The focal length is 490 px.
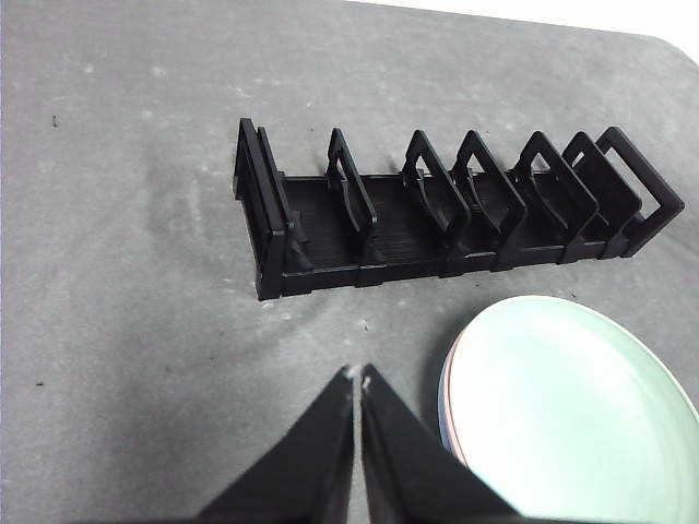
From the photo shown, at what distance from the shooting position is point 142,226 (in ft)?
1.28

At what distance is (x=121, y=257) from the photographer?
1.209ft

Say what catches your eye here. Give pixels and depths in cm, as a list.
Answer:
- grey speckled table (121,274): 36.0 cm

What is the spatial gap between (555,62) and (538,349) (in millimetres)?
562

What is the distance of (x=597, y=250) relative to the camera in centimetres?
50.1

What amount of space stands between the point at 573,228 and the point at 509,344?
0.488 ft

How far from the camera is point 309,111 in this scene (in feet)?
1.76

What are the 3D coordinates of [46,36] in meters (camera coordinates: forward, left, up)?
(0.499, 0.313, 0.228)

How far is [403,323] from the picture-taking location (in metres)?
0.40

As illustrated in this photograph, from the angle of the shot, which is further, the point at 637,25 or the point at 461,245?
the point at 637,25

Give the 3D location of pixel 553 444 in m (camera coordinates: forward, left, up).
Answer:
(0.351, -0.137, -0.128)

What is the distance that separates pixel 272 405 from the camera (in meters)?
0.33

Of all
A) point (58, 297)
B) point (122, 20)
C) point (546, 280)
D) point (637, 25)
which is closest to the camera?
point (58, 297)

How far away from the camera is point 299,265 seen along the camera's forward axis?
1.225 ft

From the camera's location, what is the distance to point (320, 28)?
2.137 feet

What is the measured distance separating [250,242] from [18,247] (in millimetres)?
162

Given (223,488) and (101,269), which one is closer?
(223,488)

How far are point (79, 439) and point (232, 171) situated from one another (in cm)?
25.2
